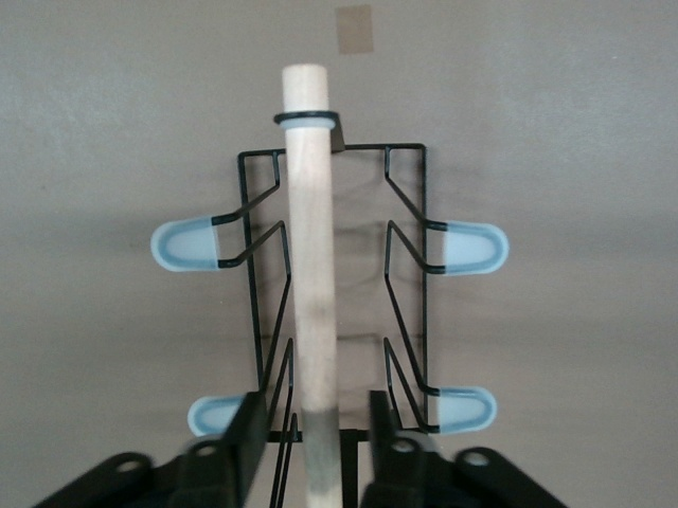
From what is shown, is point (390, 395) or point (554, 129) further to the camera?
point (390, 395)

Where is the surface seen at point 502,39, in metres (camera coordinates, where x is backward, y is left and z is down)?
(-0.274, -0.108, -0.147)

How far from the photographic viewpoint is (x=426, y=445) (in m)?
0.121

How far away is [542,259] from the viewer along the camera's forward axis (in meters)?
0.304

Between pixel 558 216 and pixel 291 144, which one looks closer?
pixel 291 144

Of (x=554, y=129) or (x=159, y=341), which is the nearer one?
(x=554, y=129)

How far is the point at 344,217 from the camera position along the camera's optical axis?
0.991ft

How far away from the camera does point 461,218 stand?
0.300 metres

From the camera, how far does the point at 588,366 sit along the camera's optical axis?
1.053ft

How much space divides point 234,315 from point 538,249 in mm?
236

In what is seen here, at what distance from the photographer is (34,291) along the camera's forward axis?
321 mm

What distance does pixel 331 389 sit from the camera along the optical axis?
0.465 ft

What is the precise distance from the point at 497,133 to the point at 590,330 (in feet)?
0.551

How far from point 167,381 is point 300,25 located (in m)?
0.288

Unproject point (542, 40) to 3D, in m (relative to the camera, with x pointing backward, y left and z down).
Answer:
(-0.273, -0.135, -0.147)

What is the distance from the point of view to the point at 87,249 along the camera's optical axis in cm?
31.3

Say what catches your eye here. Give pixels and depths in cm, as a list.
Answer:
- rod (311, 265): 13.0 cm
- blue-tipped pegs (471, 247): 15.4 cm

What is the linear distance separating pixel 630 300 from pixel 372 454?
274mm
